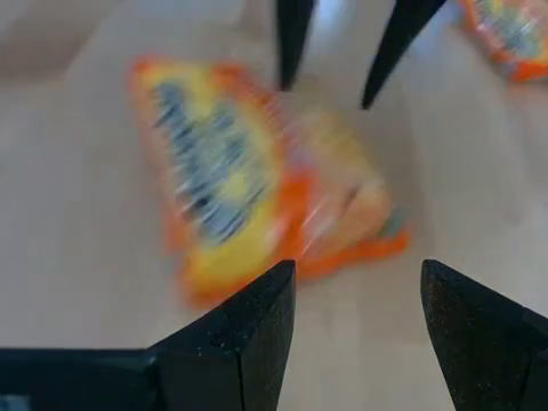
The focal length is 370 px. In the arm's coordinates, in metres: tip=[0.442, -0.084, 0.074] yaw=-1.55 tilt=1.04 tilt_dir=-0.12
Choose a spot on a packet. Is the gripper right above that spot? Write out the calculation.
Packet: at (252, 171)
Going straight down, the gripper lands at: (306, 355)
Gap right in the picture ≈ -0.035 m
Gap up in the picture ≈ 0.073 m
Picture right, in the arm's axes = (cos(yaw), sin(yaw)) = (cos(-1.55), sin(-1.55)) = (0.021, -1.000)
Picture up, in the arm's axes = (-sin(yaw), cos(yaw)) = (1.000, 0.021)
Move = gap right · picture right + gap up · picture up = -0.035 · (0.021, -1.000) + 0.073 · (1.000, 0.021) = (0.072, 0.037) m
New position = tip + move = (0.442, -0.084) + (0.072, 0.037) = (0.514, -0.047) m
Length of the move = √(0.072² + 0.037²) = 0.081 m
Lined up (within 0.02 m)? 0.081 ≥ 0.02, so no
